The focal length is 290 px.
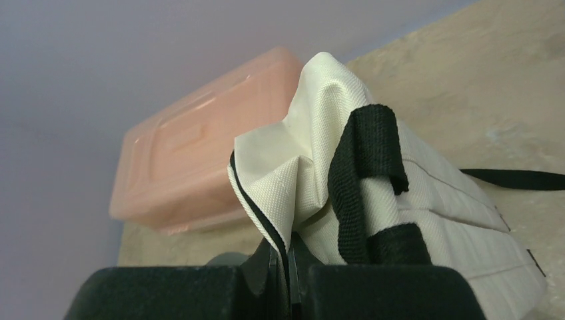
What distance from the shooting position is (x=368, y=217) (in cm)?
9.8

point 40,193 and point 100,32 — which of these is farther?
point 40,193

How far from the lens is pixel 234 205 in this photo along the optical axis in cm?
48.1

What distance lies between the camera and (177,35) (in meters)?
0.554

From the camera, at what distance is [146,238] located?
2.612ft

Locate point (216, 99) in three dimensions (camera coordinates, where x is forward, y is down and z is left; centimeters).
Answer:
(46.9, -10.4, 11.5)

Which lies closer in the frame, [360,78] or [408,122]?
[408,122]

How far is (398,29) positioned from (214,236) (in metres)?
0.585

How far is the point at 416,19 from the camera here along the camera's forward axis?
1.805ft

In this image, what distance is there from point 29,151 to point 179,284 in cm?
98.9

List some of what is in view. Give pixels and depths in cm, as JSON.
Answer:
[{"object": "black strap", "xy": [378, 147], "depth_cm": 10.2}]

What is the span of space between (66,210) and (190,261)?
0.411 m

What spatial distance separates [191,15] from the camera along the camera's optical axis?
0.519 m

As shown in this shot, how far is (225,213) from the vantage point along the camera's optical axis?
50.7 cm

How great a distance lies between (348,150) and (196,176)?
35.9 centimetres

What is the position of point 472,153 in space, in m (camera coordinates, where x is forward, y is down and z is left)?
(0.431, -0.016, -0.279)

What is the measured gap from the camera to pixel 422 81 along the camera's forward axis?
51.5cm

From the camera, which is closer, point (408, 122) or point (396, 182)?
point (396, 182)
